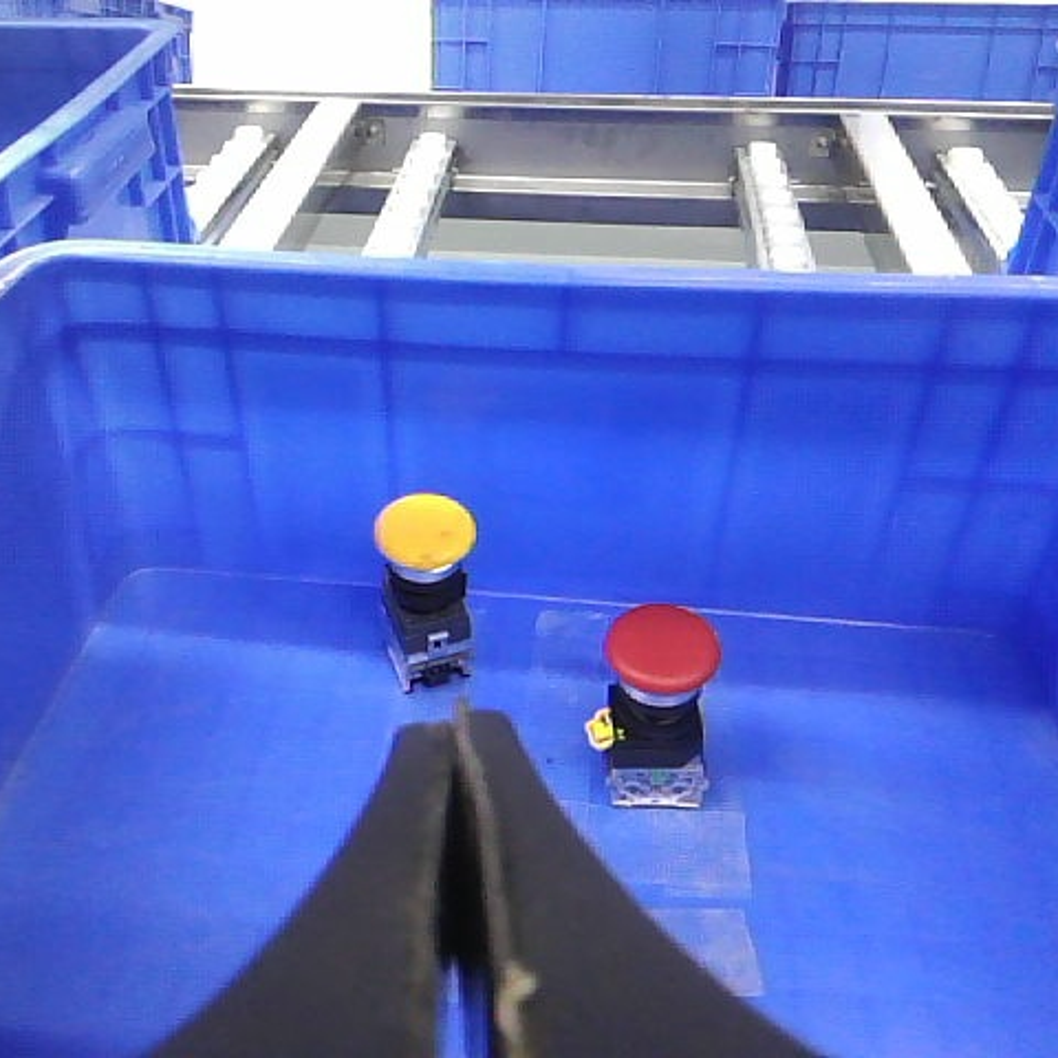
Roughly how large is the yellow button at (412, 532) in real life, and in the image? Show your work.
Actual span ≈ 3.8 cm
Edge pixels: (375, 532), (474, 532)
Span in pixels = 474 - 375 = 99 px
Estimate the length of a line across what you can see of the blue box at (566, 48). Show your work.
Actual span ≈ 42.0 cm
Edge pixels: (435, 48), (776, 48)
Span in pixels = 776 - 435 = 341 px
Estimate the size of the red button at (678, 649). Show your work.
Actual span ≈ 3.8 cm
Edge pixels: (605, 649), (719, 649)
Span in pixels = 719 - 605 = 114 px
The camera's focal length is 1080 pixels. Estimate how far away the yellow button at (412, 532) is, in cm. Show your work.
Depth = focal length × actual span / span in pixels = 1080 × 3.8 / 99 = 41.5 cm
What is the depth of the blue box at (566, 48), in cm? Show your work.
Depth = focal length × actual span / span in pixels = 1080 × 42.0 / 341 = 133.0 cm
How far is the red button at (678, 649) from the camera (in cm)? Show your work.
Depth = focal length × actual span / span in pixels = 1080 × 3.8 / 114 = 36.0 cm
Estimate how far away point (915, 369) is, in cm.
39.6
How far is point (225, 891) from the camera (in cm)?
38.6
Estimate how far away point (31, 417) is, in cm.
42.1
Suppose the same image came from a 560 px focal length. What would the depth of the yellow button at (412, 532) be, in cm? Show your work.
Depth = focal length × actual span / span in pixels = 560 × 3.8 / 99 = 21.5 cm
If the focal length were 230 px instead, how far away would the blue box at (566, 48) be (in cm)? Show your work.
Depth = focal length × actual span / span in pixels = 230 × 42.0 / 341 = 28.3 cm
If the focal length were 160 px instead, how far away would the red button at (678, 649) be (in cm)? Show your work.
Depth = focal length × actual span / span in pixels = 160 × 3.8 / 114 = 5.3 cm
